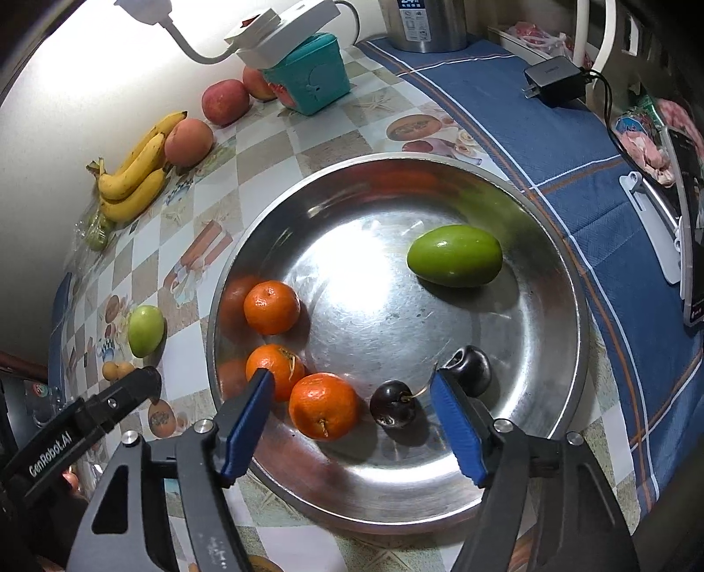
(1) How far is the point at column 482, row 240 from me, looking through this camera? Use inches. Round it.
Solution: The point at column 482, row 240 sits about 5in away.
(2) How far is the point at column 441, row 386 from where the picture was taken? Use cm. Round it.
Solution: About 11cm.
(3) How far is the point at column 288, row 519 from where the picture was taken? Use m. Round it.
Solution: It's roughly 0.15m from the lens.
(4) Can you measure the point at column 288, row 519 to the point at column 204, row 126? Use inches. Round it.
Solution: Looks like 17in.
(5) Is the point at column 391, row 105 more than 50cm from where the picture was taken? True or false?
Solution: false
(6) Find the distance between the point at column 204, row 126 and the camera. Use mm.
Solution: Around 268mm.
